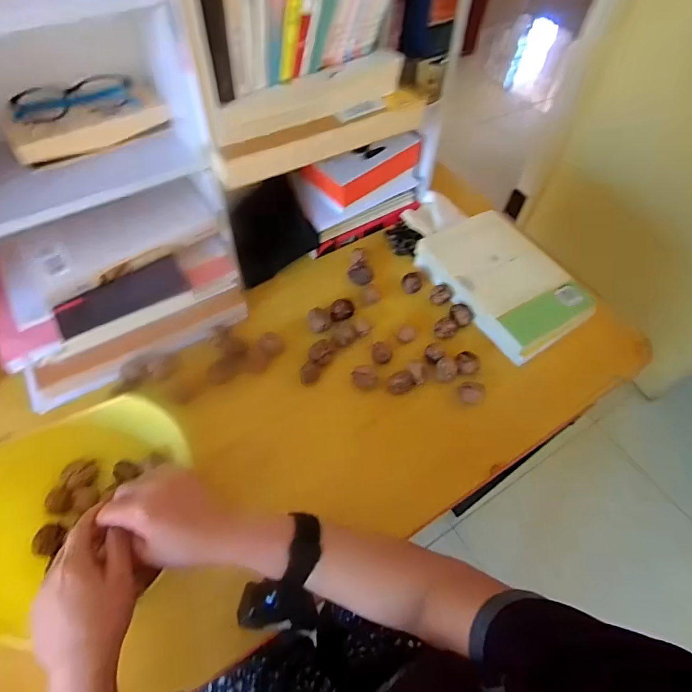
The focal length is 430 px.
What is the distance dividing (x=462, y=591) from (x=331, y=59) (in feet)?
1.896

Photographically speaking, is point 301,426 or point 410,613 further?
point 301,426

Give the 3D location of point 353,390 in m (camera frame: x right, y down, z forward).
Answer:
(0.011, 0.060, 0.582)

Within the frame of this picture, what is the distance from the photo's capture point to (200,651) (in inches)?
16.71

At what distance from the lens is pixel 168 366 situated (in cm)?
58.3

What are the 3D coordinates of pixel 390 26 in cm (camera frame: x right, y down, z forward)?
(5.8, -41.6, 55.5)

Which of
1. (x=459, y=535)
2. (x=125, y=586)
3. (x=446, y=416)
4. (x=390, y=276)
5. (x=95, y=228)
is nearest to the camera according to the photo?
(x=125, y=586)

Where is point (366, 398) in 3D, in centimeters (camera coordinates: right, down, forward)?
(2.8, 7.2, 58.1)

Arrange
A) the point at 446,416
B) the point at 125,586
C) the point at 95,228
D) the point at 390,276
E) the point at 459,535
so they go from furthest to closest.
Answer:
1. the point at 459,535
2. the point at 390,276
3. the point at 446,416
4. the point at 95,228
5. the point at 125,586

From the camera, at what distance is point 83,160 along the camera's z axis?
19.61 inches

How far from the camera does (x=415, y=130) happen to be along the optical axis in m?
0.678

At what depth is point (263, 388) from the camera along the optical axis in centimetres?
57.7

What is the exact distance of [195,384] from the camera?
0.573 m

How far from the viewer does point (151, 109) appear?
50.9 centimetres

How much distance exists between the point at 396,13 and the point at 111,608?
713 millimetres

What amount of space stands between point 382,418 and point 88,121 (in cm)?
50.2

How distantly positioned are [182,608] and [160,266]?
15.27 inches

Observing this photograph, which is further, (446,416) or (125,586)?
(446,416)

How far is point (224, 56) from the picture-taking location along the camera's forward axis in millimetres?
428

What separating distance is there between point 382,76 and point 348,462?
0.482 meters

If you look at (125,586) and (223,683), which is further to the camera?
(223,683)

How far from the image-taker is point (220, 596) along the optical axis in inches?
17.68

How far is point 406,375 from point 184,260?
1.071 ft
